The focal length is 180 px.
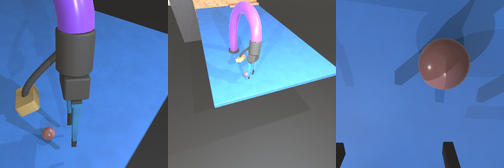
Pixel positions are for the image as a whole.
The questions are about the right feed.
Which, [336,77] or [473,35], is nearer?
[473,35]

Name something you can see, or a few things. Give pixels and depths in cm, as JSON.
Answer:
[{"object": "ball", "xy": [444, 63], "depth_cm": 9.7}]

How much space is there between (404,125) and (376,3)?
9.7cm

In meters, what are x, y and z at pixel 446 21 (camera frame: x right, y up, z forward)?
(0.017, 0.041, 0.118)

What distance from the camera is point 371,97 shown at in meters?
0.147

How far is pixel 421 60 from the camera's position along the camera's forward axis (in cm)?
10.5

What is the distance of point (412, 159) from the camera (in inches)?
6.51

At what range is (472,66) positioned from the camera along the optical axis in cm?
12.7

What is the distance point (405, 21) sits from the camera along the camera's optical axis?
12.1cm

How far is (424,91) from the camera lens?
0.139 meters

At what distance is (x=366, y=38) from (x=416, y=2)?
1.71 inches

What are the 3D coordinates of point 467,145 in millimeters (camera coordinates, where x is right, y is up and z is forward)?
(40, -52, 152)

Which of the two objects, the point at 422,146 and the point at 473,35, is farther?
the point at 422,146

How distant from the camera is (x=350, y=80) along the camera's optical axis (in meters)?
0.143

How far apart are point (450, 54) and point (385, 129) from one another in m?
0.094

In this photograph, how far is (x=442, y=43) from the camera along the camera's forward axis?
0.332 feet

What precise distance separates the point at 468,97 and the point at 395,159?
9.1cm
